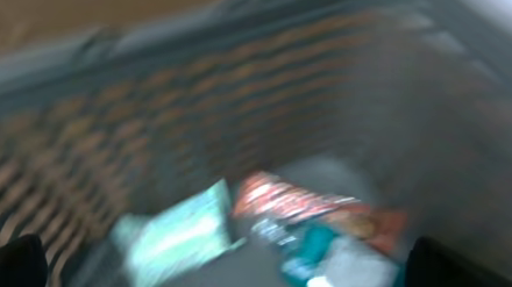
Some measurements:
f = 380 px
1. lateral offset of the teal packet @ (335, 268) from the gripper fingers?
right: 108 mm
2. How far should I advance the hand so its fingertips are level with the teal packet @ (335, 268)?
about 195 mm
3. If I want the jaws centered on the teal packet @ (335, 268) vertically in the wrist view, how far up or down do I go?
down: 213 mm
